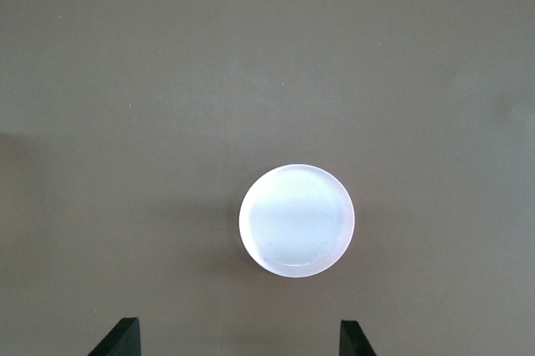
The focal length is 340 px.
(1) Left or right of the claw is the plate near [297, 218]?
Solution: To center on the plate near [297, 218], the arm must translate right.
